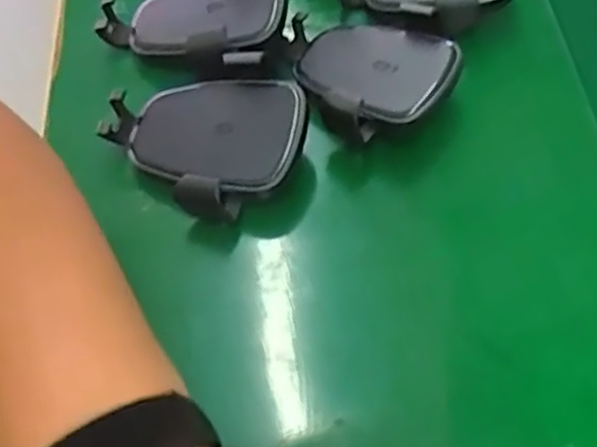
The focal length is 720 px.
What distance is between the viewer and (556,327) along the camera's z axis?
0.37 meters

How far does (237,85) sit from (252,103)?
1.8cm

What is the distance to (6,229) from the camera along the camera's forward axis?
28.2cm

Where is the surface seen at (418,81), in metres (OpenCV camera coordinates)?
(0.071, -0.084, 0.412)

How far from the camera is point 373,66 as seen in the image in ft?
1.39

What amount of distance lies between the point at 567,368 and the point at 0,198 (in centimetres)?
27.4

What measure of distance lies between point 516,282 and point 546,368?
4.7 centimetres

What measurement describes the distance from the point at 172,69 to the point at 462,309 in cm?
23.0

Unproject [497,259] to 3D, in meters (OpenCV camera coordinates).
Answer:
(0.111, 0.020, 0.391)

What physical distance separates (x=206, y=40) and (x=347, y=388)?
0.22 meters

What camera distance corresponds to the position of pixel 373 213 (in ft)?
1.38

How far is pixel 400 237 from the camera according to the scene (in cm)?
40.9

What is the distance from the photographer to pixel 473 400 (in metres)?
0.36

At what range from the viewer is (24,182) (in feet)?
0.97

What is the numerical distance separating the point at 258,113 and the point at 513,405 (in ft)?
0.67

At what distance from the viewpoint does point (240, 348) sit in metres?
0.36

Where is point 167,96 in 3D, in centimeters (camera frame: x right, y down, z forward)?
(-7.6, -7.7, 43.0)

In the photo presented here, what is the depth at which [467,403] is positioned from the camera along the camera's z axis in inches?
14.12
